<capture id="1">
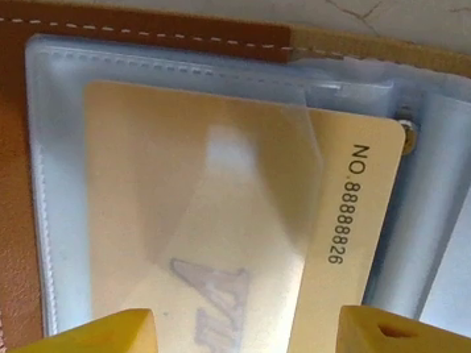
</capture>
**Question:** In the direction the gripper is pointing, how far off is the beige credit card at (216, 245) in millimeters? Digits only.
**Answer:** 11

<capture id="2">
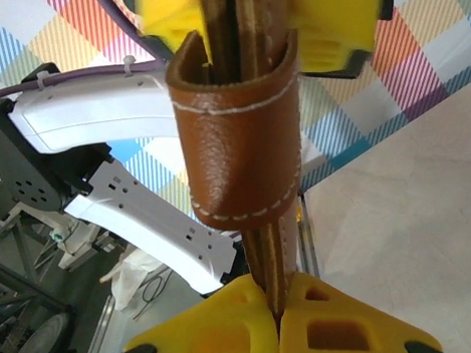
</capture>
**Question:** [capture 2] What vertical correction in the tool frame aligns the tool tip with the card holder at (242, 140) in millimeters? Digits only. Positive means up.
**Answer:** 49

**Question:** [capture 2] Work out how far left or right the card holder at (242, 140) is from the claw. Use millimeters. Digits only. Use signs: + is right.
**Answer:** -6

